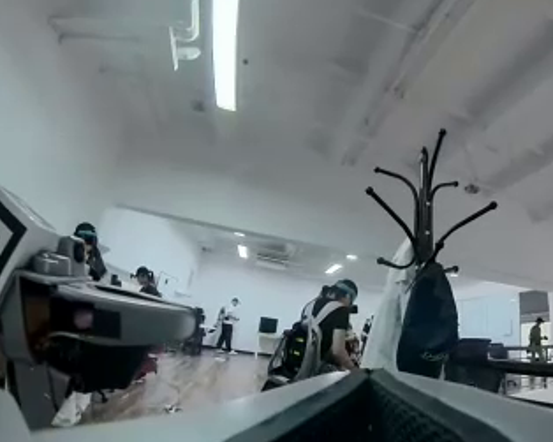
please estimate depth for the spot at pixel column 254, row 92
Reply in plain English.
That's 3.06 metres.
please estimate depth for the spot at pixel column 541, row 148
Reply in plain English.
That's 2.40 metres.
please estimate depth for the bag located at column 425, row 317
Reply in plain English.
That's 0.50 metres.
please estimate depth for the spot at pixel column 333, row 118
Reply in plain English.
That's 3.15 metres.
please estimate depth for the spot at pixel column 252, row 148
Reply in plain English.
That's 3.84 metres.
